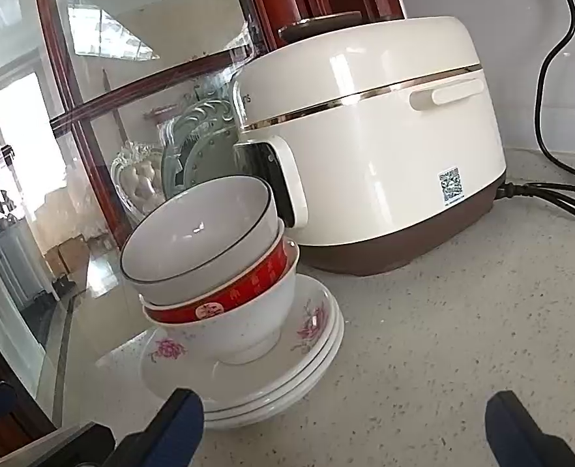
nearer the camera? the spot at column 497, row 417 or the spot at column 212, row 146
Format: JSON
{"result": "spot at column 497, row 417"}

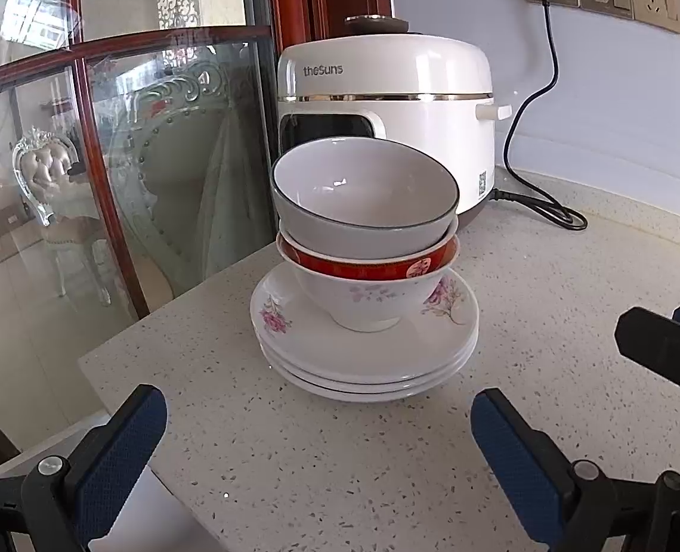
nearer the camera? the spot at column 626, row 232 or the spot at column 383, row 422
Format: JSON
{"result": "spot at column 383, row 422"}

